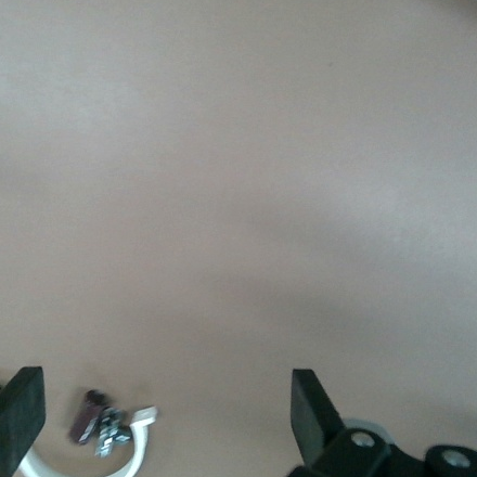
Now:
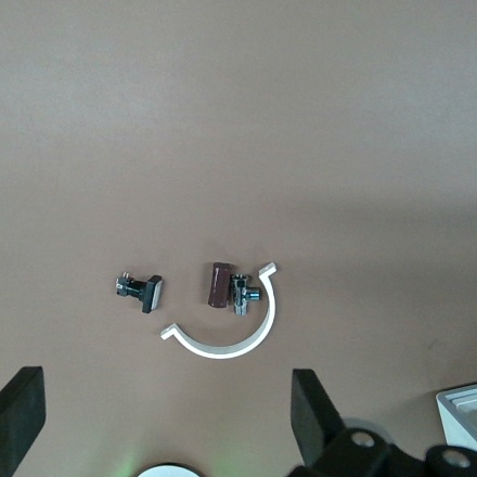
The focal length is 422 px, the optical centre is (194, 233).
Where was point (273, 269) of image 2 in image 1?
[152, 419]
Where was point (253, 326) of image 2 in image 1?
[111, 468]
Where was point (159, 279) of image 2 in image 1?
hidden
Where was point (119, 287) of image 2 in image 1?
out of view
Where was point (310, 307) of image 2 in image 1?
[181, 462]
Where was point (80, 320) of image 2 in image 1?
out of view
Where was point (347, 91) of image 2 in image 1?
[285, 254]
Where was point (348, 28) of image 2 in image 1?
[306, 190]
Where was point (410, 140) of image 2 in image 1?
[334, 323]
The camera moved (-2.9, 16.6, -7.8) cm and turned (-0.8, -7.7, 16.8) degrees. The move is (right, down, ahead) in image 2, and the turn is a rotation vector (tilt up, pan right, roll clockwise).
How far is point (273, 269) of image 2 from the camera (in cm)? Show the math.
Match in image 1: (152, 419)
Lens distortion: small
Without the rotation = (152, 419) rotated by (0.8, 7.7, -16.8) degrees = (263, 409)
Shift in y = 409 - 269 = 140 px
Pixels from centre = 409 - 233 = 176 px
Depth = (focal length * move down - pixels from centre * move ahead) / shift = (422 * 16.6 - 176 * (-7.8)) / 140 = (7005.2 - (-1372.8)) / 140 = 8378 / 140 = 59.8 cm
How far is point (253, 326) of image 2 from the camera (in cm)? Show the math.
Match in image 1: (111, 468)
Lens distortion: small
Without the rotation = (111, 468) rotated by (0.8, 7.7, -16.8) degrees = (237, 465)
Shift in y = 465 - 326 = 139 px
Pixels from centre = 465 - 233 = 232 px
Depth = (focal length * move down - pixels from centre * move ahead) / shift = (422 * 16.6 - 232 * (-7.8)) / 139 = (7005.2 - (-1809.6)) / 139 = 8814.8 / 139 = 63.4 cm
